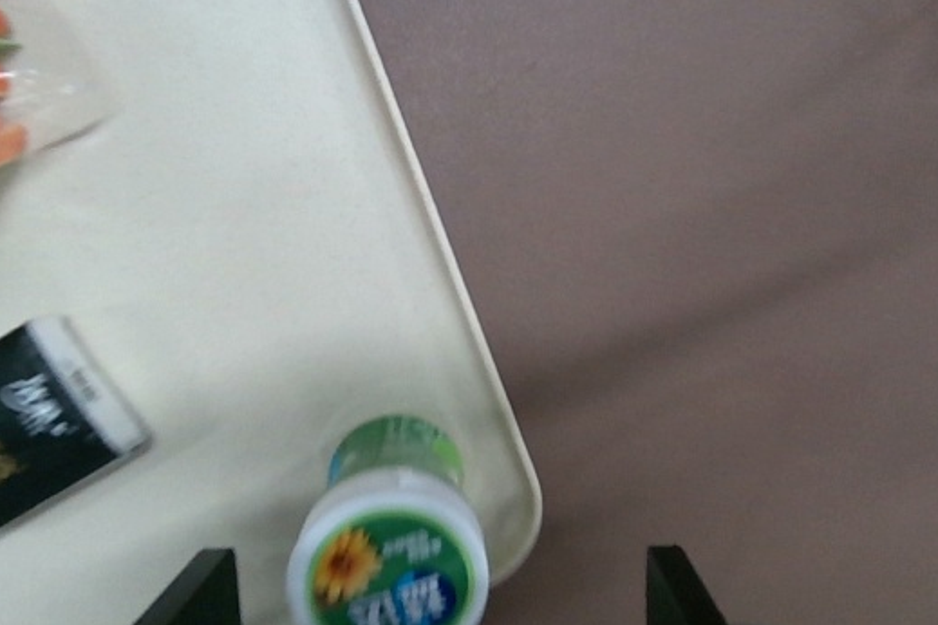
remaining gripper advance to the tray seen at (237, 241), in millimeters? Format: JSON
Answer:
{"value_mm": 105}
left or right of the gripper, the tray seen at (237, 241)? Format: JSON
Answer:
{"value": "left"}
